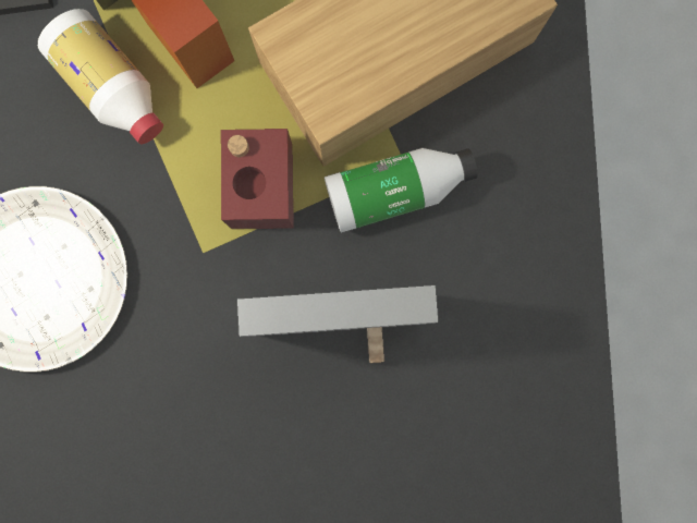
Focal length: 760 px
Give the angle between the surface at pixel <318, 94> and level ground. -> Approximately 0 degrees.
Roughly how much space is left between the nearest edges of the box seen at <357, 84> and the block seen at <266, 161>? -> Approximately 0.6 inches.
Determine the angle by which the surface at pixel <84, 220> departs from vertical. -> Approximately 65 degrees.
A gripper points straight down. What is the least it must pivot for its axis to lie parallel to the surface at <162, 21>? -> Approximately 90 degrees.
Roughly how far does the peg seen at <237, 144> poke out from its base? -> Approximately 0.5 inches.
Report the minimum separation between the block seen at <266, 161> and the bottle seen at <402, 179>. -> Approximately 1.3 inches.
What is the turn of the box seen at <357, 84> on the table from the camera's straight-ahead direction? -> Approximately 58 degrees.
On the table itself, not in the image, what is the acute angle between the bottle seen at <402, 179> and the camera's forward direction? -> Approximately 73 degrees.
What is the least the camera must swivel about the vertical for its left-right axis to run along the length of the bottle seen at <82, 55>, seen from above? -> Approximately 49 degrees.
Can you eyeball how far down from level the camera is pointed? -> Approximately 85 degrees.
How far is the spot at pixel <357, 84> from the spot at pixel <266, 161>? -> Approximately 4.3 inches.
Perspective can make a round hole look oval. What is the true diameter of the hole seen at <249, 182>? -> Approximately 1.2 inches.
